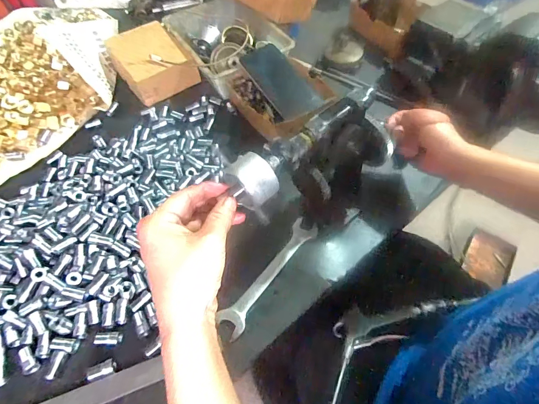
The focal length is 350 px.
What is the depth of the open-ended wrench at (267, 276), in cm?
43.6
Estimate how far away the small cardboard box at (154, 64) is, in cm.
67.8
